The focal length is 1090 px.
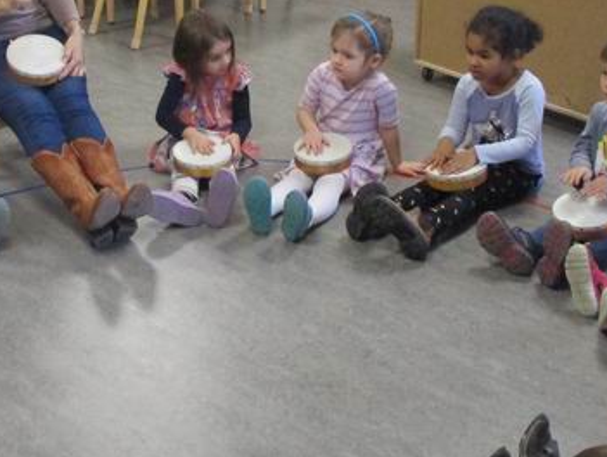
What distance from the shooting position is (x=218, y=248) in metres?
3.55

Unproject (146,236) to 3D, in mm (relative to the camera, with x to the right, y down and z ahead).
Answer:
(-526, 26, 3638)

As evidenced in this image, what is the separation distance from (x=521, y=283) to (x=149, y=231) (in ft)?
3.99

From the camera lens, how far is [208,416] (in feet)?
9.06

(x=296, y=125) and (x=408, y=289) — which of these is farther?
(x=296, y=125)

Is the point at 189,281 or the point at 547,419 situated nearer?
the point at 547,419

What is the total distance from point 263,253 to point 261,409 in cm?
82

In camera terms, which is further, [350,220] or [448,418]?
[350,220]

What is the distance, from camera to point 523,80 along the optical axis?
359 centimetres

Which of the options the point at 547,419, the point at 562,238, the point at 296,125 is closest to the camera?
the point at 547,419

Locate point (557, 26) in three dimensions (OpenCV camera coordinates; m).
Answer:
(1.01, -0.81, 4.41)

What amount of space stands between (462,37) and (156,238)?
1.87 meters

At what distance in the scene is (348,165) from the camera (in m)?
3.74

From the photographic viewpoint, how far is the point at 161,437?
8.81 ft

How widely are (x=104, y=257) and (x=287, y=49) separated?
2208 mm

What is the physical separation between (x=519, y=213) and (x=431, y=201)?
1.16 ft

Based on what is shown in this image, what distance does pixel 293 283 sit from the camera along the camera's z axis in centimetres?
335

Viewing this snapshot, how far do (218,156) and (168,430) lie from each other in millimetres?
1227

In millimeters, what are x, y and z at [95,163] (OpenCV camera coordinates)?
(-690, -214, 3593)

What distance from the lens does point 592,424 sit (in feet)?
8.97

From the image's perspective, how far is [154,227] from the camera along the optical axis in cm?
370

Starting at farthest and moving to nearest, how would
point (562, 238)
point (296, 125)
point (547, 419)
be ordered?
point (296, 125) > point (562, 238) > point (547, 419)

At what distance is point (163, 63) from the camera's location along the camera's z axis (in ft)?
17.2
